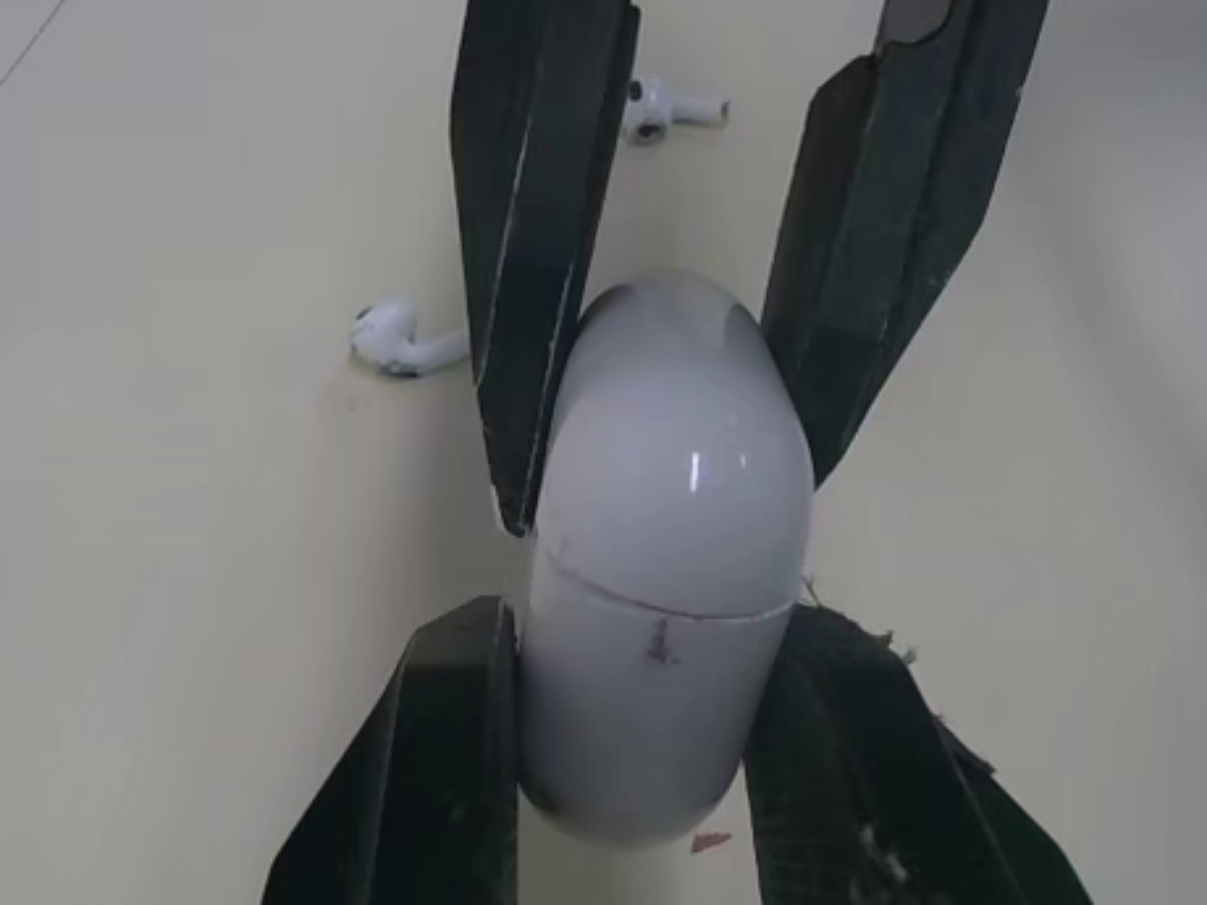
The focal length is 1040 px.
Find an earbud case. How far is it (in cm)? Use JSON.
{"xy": [659, 565], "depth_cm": 7.3}
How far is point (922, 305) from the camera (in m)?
0.092
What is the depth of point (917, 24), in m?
0.092
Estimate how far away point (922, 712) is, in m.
0.070
